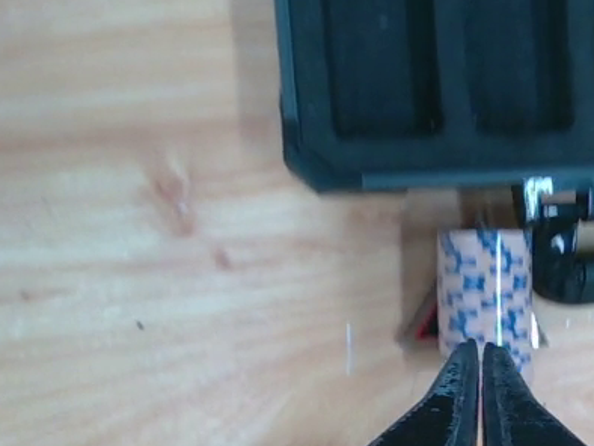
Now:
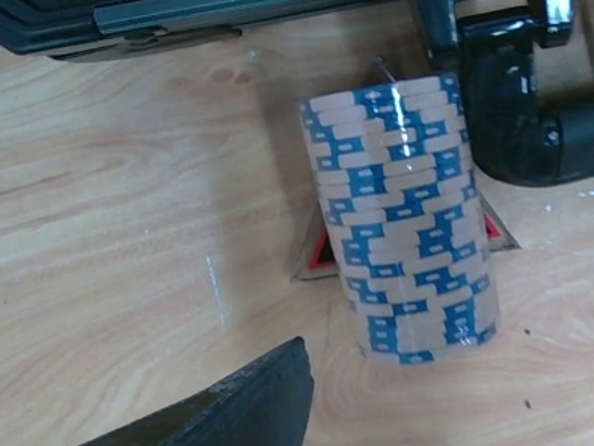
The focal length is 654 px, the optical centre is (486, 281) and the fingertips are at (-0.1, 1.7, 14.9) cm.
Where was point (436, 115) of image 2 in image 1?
[518, 252]
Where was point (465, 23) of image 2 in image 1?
[544, 205]
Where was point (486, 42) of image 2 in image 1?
[552, 217]
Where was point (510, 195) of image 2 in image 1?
[548, 309]
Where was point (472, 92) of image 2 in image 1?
[538, 242]
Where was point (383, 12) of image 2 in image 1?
[482, 189]
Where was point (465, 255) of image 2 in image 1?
[520, 338]
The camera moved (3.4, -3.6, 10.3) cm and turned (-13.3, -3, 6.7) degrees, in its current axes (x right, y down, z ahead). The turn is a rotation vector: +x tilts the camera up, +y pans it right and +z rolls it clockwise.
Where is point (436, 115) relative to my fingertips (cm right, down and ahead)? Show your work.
Match in image 1: (518, 252)
Lens distortion: small
Corrected for the turn = (518, 252) rotated by (13.3, 3, -6.7) degrees = (542, 90)
Disparity in x = 542 - 436 = 106 px
Pixels from centre = 542 - 486 = 56 px
Depth = (focal length * move right - pixels from centre * move ahead) / disparity = (654 * 3.4 - 56 * 10.3) / 106 = (2223.6 - 576.8) / 106 = 1646.8 / 106 = 15.5 cm
Right of the camera = (x - centre x) * depth / focal length = (436 - 486) * 15.5 / 654 = -1.2 cm
Down from the camera = (y - centre y) * depth / focal length = (115 - 281) * 15.5 / 654 = -3.9 cm
Offset = (right, down, depth) - fingertips = (-1.2, -3.9, 15.5) - (-0.1, 1.7, 14.9) = (-1.1, -5.6, 0.6) cm
Would the fingertips close on that exact spot? no
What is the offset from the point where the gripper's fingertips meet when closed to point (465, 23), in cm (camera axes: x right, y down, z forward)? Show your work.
Match in image 1: (544, 205)
Lens distortion: small
Corrected for the turn = (544, 205) rotated by (13.3, 3, -6.7) degrees = (564, 34)
Disparity in x = 564 - 465 = 99 px
Pixels from centre = 564 - 486 = 78 px
Depth = (focal length * move right - pixels from centre * move ahead) / disparity = (654 * 3.4 - 78 * 10.3) / 99 = (2223.6 - 803.4) / 99 = 1420.2 / 99 = 14.3 cm
Right of the camera = (x - centre x) * depth / focal length = (465 - 486) * 14.3 / 654 = -0.5 cm
Down from the camera = (y - centre y) * depth / focal length = (23 - 281) * 14.3 / 654 = -5.6 cm
Offset = (right, down, depth) - fingertips = (-0.5, -5.6, 14.3) - (-0.1, 1.7, 14.9) = (-0.4, -7.3, -0.6) cm
Would the fingertips close on that exact spot? no
